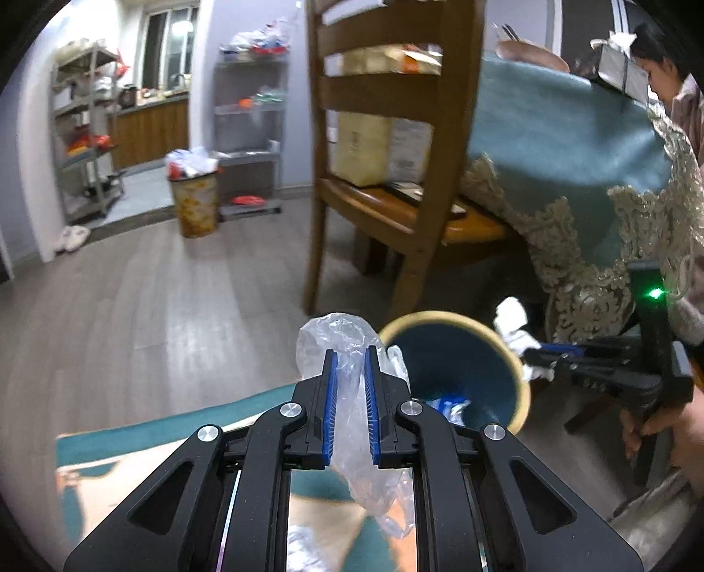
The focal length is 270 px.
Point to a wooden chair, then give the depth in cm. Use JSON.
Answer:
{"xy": [396, 176], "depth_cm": 49.0}

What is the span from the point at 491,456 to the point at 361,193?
18.61 inches

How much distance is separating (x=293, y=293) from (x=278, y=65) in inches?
42.51

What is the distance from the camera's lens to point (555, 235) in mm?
361

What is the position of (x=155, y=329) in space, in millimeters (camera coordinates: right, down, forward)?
(-593, 116, 649)

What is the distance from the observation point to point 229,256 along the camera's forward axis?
98.3cm

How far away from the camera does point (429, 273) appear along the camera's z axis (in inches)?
15.87

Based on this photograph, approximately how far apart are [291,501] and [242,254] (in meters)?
0.934

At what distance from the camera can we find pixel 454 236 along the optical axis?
385 millimetres

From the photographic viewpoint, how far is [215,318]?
72.9 centimetres

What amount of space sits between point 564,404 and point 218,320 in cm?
108.7

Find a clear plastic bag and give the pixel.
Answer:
[352,396]

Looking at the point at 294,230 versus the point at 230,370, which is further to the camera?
the point at 294,230

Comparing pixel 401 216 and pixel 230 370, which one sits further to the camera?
pixel 230 370

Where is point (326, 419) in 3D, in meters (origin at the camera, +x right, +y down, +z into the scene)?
(-0.008, 0.040, 0.077)

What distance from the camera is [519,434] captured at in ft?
1.722

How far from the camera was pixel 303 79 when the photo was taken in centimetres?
111.1

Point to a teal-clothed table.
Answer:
[572,132]

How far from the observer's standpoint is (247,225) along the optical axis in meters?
1.201

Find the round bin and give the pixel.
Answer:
[515, 365]

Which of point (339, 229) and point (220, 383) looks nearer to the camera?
point (220, 383)
